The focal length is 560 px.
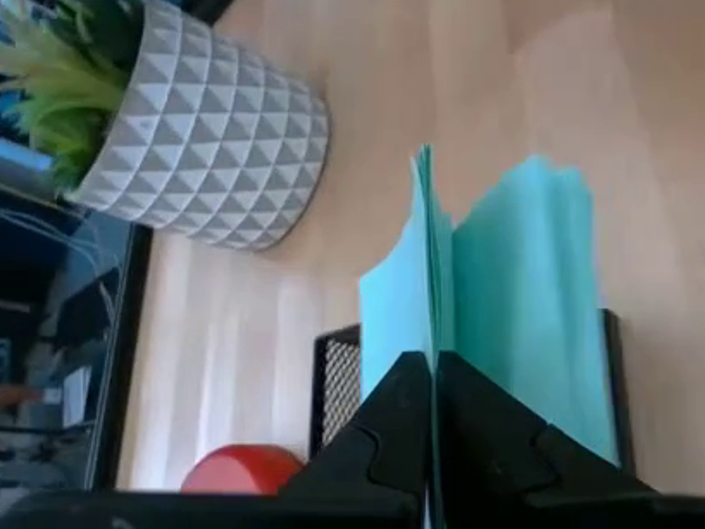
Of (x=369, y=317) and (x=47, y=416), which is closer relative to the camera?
(x=369, y=317)

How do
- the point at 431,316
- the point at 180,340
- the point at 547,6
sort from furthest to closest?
the point at 180,340 > the point at 547,6 > the point at 431,316

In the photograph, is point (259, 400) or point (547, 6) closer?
point (547, 6)

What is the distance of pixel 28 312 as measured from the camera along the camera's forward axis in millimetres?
3507

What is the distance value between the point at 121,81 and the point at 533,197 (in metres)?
0.25

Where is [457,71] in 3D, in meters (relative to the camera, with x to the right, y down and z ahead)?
(0.055, -0.100, 0.290)

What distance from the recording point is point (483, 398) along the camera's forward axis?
3.15 inches

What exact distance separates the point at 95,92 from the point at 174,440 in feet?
0.83

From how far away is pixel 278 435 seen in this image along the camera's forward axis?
0.32 meters

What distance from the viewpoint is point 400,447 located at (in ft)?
0.22

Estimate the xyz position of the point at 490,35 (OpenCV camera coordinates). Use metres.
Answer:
(0.069, -0.114, 0.279)

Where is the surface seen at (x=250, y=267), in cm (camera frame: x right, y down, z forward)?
(-7.2, 0.3, 39.8)

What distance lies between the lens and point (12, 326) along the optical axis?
3325mm

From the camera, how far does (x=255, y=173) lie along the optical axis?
33.0 centimetres

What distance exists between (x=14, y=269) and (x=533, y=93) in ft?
14.40

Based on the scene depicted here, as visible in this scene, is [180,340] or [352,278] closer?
[352,278]

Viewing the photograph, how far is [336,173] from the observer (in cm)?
35.0

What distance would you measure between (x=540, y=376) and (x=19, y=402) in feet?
11.77

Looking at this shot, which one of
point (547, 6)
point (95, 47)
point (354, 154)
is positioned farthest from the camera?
point (354, 154)

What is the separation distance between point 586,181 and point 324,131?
188 mm

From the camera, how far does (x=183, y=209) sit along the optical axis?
1.078ft

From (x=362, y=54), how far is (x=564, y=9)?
0.15m

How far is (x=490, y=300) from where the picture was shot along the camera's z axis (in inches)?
4.65
